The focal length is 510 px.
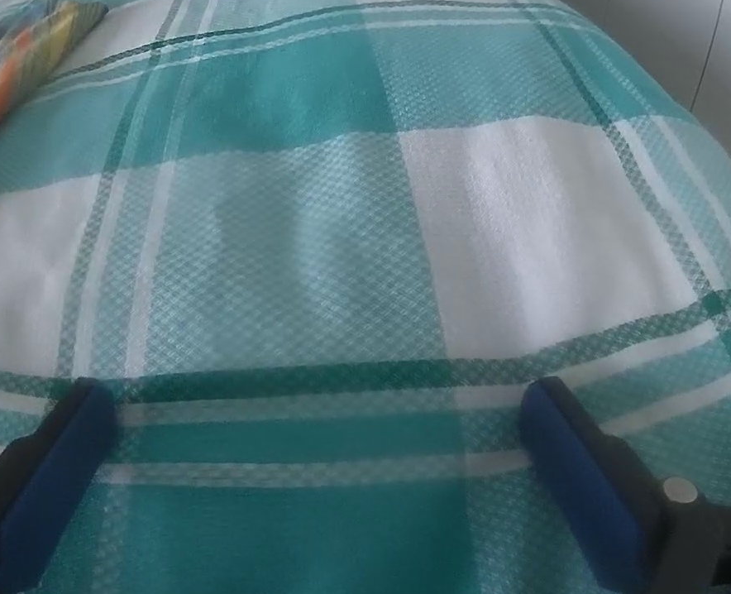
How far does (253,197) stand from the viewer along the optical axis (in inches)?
5.72

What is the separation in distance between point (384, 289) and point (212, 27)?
17.9 cm

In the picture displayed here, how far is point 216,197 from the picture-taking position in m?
0.15

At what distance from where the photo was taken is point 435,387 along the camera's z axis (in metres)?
0.11

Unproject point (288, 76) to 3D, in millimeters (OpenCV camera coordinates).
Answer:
(-29, -85, 182)

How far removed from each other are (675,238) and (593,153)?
0.04 metres

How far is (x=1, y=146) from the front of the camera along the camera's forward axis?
0.17 m

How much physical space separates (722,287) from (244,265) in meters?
0.14

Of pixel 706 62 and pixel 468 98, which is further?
pixel 706 62

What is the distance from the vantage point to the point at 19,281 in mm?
131

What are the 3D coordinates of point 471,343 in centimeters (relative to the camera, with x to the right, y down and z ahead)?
(2.5, 1.1, 11.6)

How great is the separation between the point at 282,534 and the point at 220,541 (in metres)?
0.01

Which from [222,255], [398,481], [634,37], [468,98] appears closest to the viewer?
[398,481]

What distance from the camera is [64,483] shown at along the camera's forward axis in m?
0.08

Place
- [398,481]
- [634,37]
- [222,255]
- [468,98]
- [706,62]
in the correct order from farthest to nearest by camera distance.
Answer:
[634,37]
[706,62]
[468,98]
[222,255]
[398,481]

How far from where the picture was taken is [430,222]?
136 millimetres

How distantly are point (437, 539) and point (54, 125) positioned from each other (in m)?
0.21

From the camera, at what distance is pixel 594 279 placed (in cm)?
12.4

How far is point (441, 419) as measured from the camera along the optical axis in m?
0.11

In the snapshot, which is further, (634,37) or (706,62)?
(634,37)

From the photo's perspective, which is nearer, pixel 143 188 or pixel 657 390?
pixel 657 390

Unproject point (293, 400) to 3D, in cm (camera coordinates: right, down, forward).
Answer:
(-1.5, 2.3, 10.9)

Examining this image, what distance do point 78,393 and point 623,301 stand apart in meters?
0.13
